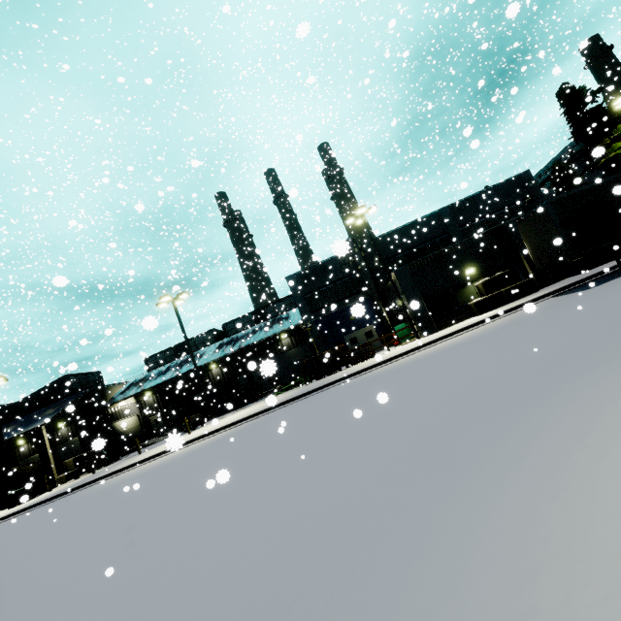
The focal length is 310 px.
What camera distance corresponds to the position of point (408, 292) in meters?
21.2

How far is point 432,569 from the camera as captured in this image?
2227 millimetres

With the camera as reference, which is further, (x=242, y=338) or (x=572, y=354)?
(x=242, y=338)

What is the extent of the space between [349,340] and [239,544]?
26251mm

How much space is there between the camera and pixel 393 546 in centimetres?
262

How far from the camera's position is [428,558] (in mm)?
2338

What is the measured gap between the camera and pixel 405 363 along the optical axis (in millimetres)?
14023

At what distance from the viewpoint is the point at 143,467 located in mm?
16375

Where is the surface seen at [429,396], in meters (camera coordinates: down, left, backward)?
(1.89, -2.62, -6.84)

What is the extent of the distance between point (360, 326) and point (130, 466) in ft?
67.1

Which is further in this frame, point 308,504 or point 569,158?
point 569,158

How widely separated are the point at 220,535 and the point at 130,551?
2.04m

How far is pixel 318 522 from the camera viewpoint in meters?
3.51

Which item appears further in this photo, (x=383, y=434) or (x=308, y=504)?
(x=383, y=434)

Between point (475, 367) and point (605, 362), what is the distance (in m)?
3.16

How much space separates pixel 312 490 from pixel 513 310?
1604 centimetres

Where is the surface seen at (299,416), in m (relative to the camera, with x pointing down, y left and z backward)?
(3.92, 0.41, -11.47)

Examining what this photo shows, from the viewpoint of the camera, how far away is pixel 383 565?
245 centimetres

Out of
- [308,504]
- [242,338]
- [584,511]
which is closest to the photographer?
[584,511]

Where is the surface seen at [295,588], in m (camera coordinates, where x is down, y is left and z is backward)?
(2.33, 0.13, -2.60)

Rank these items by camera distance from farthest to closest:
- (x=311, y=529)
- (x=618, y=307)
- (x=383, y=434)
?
(x=618, y=307), (x=383, y=434), (x=311, y=529)

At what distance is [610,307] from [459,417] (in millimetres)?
6695

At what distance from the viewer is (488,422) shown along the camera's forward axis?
4227 millimetres
